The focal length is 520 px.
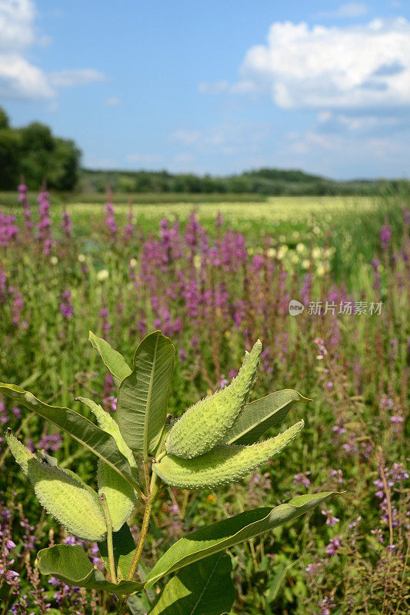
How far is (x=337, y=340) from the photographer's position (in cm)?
341

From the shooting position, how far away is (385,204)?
921 cm

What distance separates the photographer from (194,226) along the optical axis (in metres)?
3.92

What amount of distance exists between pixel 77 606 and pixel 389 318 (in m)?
2.64

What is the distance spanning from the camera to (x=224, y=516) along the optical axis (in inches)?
91.4

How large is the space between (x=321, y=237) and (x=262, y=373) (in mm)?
6536

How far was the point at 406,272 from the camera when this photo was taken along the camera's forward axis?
4.33 meters

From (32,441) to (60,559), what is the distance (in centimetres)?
180

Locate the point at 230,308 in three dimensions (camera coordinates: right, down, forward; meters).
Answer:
(0.18, 0.01, 3.71)

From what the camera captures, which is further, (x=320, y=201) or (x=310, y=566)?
(x=320, y=201)

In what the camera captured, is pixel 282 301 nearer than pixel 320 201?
Yes

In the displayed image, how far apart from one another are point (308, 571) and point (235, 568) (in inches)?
12.0

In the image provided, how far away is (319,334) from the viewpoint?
9.26 ft

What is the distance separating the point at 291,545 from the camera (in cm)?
234

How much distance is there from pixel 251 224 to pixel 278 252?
879cm

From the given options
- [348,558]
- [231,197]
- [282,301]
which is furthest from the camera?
[231,197]

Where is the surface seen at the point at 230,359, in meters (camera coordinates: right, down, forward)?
(0.16, 0.33, 3.33)

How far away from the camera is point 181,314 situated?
12.3 feet

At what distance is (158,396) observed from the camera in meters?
0.83

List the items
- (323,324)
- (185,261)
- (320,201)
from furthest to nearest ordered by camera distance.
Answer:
(320,201), (185,261), (323,324)

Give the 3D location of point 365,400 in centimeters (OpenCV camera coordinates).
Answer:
(102, 59, 329)

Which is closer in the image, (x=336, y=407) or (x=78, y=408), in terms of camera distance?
(x=336, y=407)

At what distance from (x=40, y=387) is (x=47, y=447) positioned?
2.67ft
